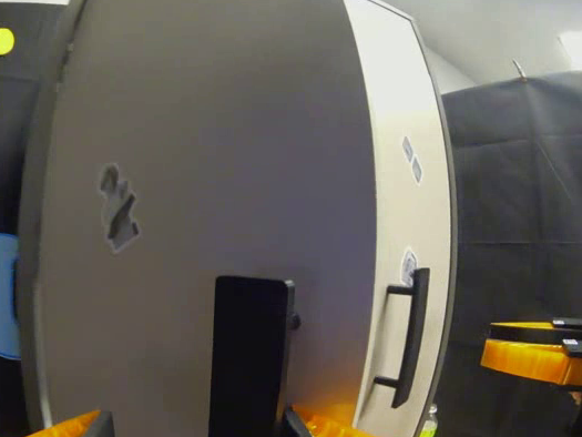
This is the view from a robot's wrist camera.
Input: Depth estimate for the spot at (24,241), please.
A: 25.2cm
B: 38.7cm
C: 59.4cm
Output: A
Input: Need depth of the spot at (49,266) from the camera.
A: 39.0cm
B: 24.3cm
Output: B
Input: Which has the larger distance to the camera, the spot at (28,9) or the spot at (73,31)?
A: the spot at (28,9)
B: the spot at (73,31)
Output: A
